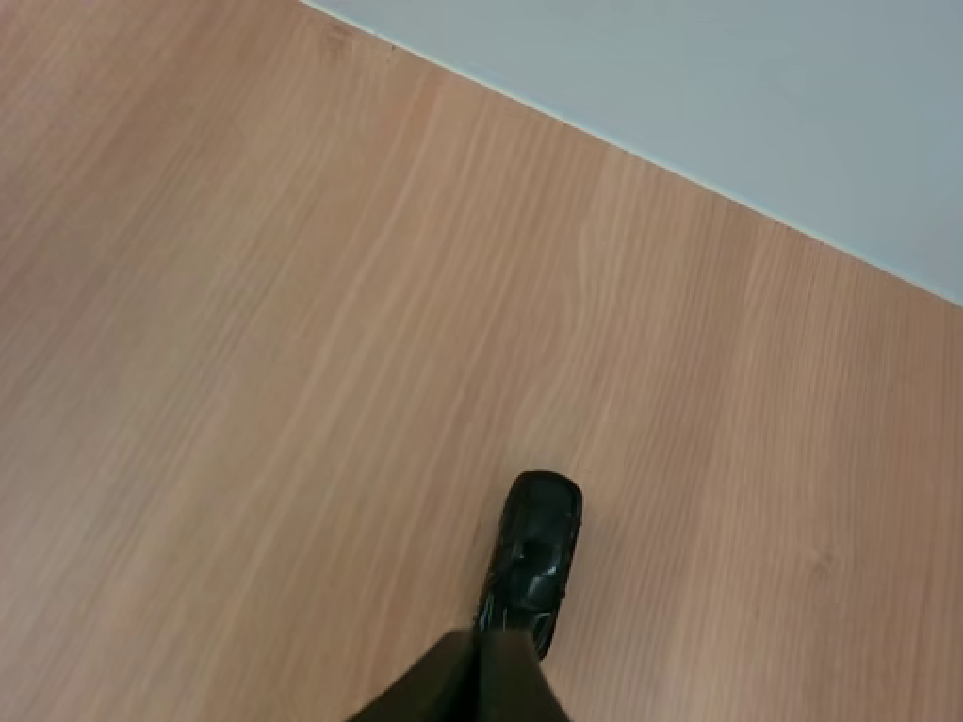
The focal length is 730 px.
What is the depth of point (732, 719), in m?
0.275
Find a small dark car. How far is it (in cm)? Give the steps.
Position in the image: (538, 547)
Endpoints: (493, 552), (570, 571)
Size in pixels = √((570 - 493)² + (571 - 552)²) = 79 px
Real size ≈ 2.8 cm
Depth = focal length · real size / size in pixels = 730 · 2.8 / 79 = 25.9 cm
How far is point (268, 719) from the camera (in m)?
0.230
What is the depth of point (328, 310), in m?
0.282
